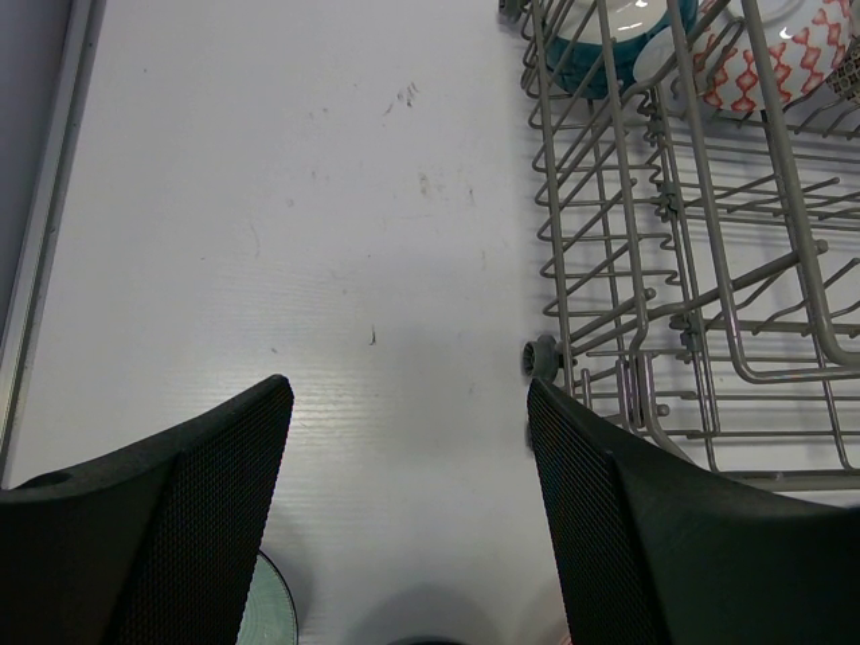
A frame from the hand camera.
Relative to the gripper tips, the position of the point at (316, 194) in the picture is higher.
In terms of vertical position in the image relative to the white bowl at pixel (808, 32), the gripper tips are further down.
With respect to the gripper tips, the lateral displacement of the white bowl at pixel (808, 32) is 27 cm to the right.
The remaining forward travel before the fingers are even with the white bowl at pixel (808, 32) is 32 cm.
